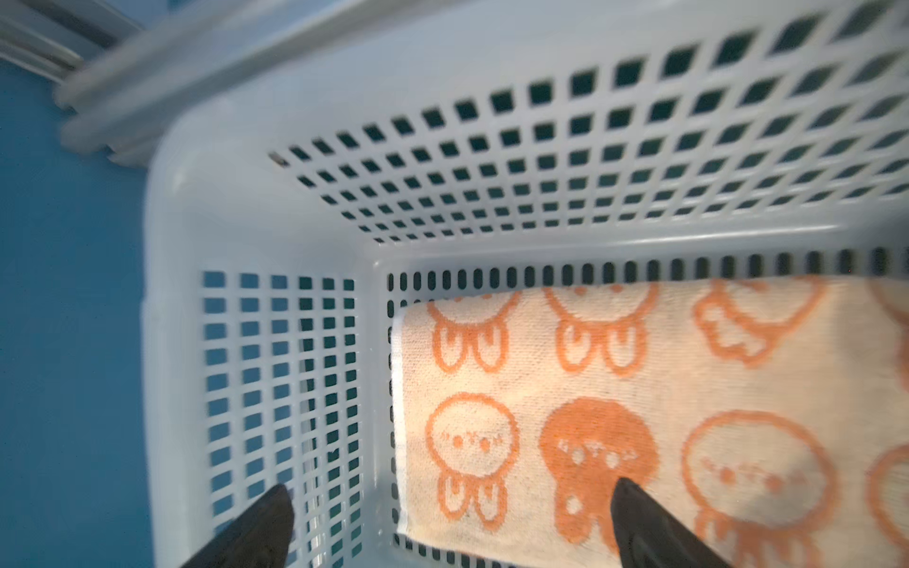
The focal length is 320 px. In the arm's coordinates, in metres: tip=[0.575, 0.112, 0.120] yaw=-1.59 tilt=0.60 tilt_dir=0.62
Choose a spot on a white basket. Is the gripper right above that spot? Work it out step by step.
White basket: at (525, 143)
Going straight down, the gripper lands at: (507, 390)
Offset right in the picture ≈ 0.020 m
Offset up in the picture ≈ 0.099 m
Picture right, in the arm's axes = (cos(yaw), sin(yaw)) = (cos(-1.59), sin(-1.59)) = (-0.019, -1.000)
Picture up, in the arm's axes = (-sin(yaw), cos(yaw)) = (1.000, -0.019)
Move = offset right · picture right + offset up · picture up = 0.020 · (-0.019, -1.000) + 0.099 · (1.000, -0.019) = (0.099, -0.022) m
Target = tip + move = (0.575, 0.112) + (0.099, -0.022) = (0.674, 0.090) m
Distance to move = √(0.099² + (-0.022)²) = 0.101 m
Lined up (within 0.02 m)? 0.101 ≥ 0.02, so no
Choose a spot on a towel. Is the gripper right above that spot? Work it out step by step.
Towel: at (724, 391)
Going straight down, the gripper lands at: (507, 390)
Offset right in the picture ≈ 0.099 m
Offset up in the picture ≈ 0.010 m
Picture right, in the arm's axes = (cos(yaw), sin(yaw)) = (cos(-1.59), sin(-1.59)) = (-0.019, -1.000)
Picture up, in the arm's axes = (-sin(yaw), cos(yaw)) = (1.000, -0.019)
Move = offset right · picture right + offset up · picture up = 0.099 · (-0.019, -1.000) + 0.010 · (1.000, -0.019) = (0.008, -0.099) m
Target = tip + move = (0.575, 0.112) + (0.008, -0.099) = (0.583, 0.013) m
Distance to move = √(0.008² + (-0.099)²) = 0.099 m
Lined up (within 0.02 m)? 0.099 ≥ 0.02, so no
